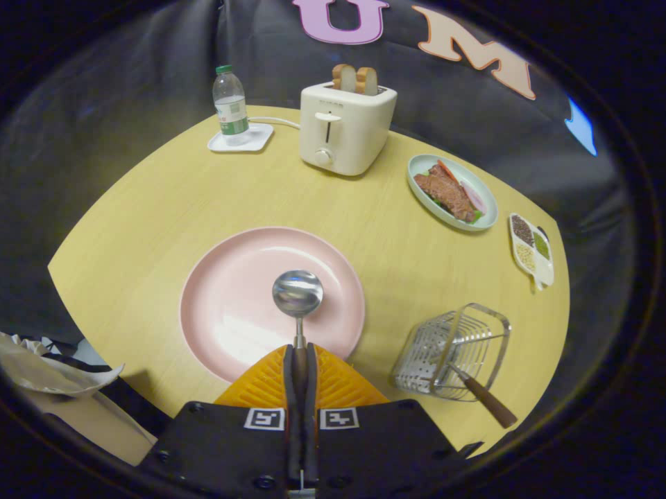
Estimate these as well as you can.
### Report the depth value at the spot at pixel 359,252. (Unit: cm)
30.2 centimeters

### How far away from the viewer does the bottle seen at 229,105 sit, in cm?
31.8 centimeters

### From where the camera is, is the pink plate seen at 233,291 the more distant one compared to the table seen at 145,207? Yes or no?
no

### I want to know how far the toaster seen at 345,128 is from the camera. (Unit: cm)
28.8 centimeters

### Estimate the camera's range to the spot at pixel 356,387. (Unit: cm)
8.6 centimeters

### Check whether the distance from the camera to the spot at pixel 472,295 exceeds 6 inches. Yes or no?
yes

